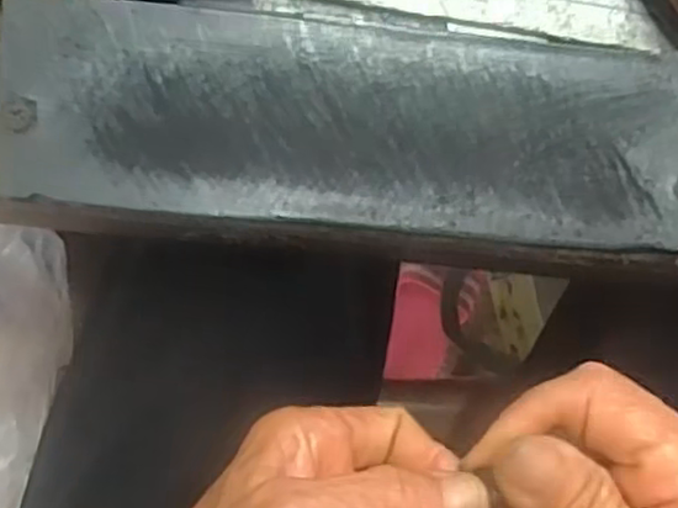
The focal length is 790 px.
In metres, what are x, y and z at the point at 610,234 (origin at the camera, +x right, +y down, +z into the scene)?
(0.078, -0.005, 0.231)

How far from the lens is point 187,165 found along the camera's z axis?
22.2 cm

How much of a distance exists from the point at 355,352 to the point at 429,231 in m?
0.11

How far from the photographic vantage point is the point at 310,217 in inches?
8.76

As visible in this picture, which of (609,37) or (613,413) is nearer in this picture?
(613,413)

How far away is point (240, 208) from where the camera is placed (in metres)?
0.22

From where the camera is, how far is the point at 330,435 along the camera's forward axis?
0.718ft

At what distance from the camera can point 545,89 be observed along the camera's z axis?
0.23 m

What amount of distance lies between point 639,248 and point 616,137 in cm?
3.3

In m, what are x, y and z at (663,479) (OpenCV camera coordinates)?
(0.080, 0.056, 0.195)

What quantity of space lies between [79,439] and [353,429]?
126 mm

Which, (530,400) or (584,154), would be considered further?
(584,154)

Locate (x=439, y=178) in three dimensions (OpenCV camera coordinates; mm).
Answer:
(28, -21, 228)

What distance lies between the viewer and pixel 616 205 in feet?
0.76

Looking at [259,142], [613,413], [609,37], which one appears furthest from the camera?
[609,37]

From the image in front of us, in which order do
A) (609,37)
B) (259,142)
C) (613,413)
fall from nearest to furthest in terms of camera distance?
(613,413), (259,142), (609,37)

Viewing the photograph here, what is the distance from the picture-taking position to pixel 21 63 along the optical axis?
0.22 m

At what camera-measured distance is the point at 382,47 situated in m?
0.23

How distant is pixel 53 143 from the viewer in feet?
0.72

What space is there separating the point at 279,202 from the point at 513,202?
2.64 inches

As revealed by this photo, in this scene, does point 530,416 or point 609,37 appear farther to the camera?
point 609,37

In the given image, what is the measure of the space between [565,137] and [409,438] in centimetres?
9.9

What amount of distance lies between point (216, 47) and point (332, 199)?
5.4 centimetres
